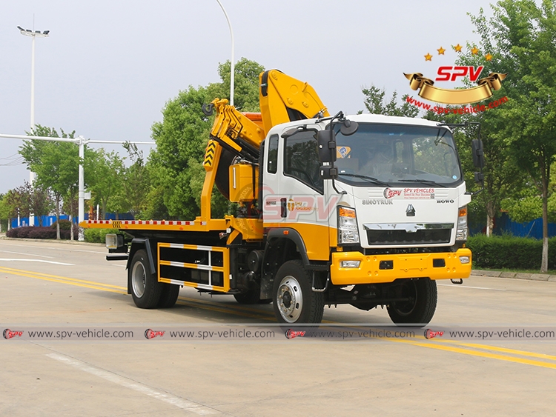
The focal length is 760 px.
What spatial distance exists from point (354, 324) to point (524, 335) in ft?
7.99

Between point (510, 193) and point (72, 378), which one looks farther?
point (510, 193)

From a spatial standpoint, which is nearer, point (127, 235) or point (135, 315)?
point (135, 315)

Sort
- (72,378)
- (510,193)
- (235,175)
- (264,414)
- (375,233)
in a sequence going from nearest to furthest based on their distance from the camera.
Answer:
1. (264,414)
2. (72,378)
3. (375,233)
4. (235,175)
5. (510,193)

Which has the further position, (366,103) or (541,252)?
(366,103)

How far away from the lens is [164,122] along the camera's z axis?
2013 inches

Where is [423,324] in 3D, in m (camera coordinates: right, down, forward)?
(2.05, 1.64, 10.72)

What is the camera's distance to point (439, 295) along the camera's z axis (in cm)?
1553

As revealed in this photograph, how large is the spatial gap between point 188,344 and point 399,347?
8.37 feet

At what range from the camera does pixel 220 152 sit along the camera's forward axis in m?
11.9

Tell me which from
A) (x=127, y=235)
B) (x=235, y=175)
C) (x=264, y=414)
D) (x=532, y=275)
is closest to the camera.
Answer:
(x=264, y=414)

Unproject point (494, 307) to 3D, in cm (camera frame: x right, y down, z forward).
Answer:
(382, 174, 1345)

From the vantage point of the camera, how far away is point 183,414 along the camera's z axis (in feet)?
19.6

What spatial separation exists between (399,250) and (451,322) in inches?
92.0

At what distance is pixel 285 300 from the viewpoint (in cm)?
1006

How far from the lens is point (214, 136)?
11.9 metres

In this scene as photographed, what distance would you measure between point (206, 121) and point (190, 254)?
3816 centimetres

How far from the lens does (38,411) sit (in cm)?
605

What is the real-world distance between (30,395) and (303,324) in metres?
3.99

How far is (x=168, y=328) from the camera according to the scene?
10.6 m

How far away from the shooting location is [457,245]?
10.0 meters

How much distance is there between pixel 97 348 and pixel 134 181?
43.8 m

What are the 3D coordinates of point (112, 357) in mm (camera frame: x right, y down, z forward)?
(-1827, 1643, 8383)
